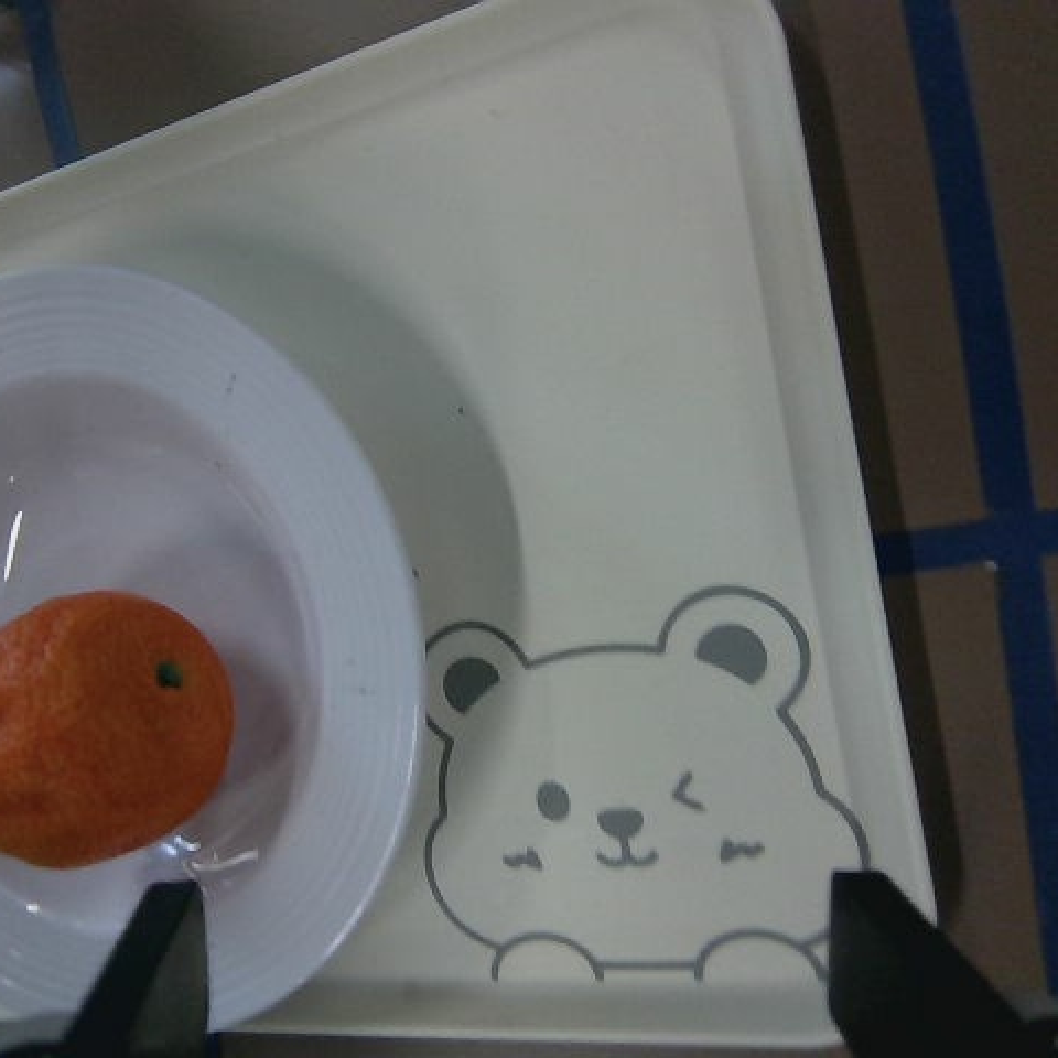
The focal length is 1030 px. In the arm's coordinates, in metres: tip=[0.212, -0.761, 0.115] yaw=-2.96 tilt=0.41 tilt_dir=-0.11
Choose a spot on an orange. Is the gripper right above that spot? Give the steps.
Orange: at (84, 726)
Spot straight below the gripper: (647, 755)
Error right in the picture ≈ -0.127 m
Error up in the picture ≈ 0.012 m
Picture right, in the arm's axes = (cos(yaw), sin(yaw)) = (cos(-2.96), sin(-2.96)) = (-0.984, -0.181)
Picture up, in the arm's axes = (-sin(yaw), cos(yaw)) = (0.181, -0.984)
Move = error right × picture right + error up × picture up = -0.127 × (-0.984, -0.181) + 0.012 × (0.181, -0.984) = (0.127, 0.011) m
New position = tip + move = (0.212, -0.761) + (0.127, 0.011) = (0.339, -0.750) m
Length of the move = √(0.127² + 0.011²) = 0.127 m
Lined up (within 0.02 m)? 0.127 ≥ 0.02, so no
